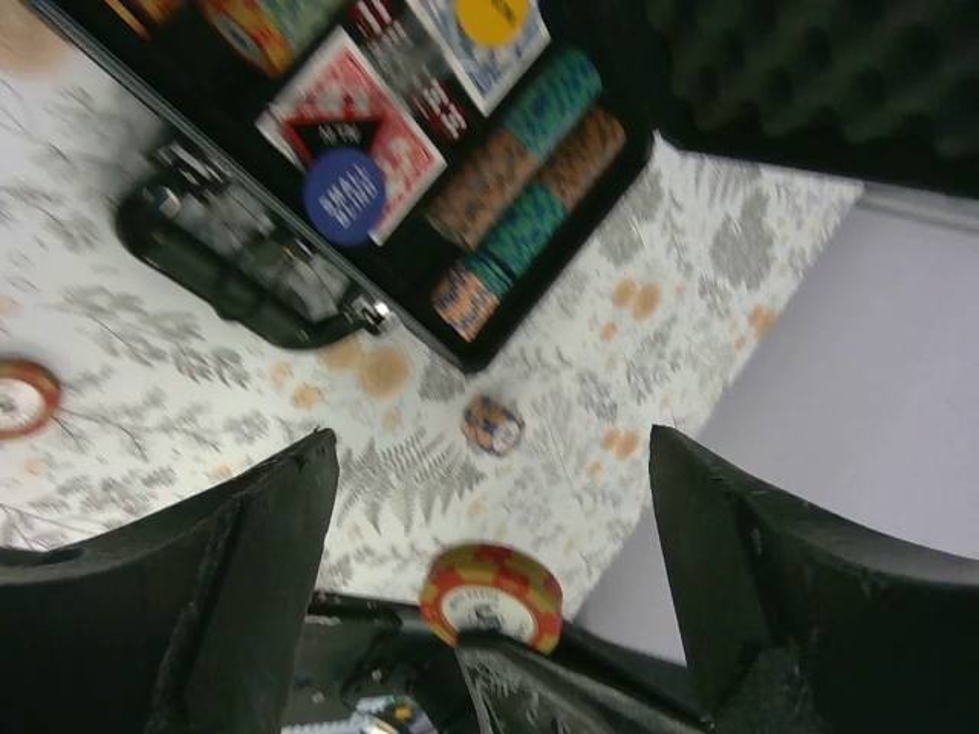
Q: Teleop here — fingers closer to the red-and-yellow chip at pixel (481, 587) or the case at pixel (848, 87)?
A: The red-and-yellow chip.
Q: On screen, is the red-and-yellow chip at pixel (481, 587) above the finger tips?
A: No.
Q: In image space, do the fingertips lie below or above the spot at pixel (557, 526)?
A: Above.
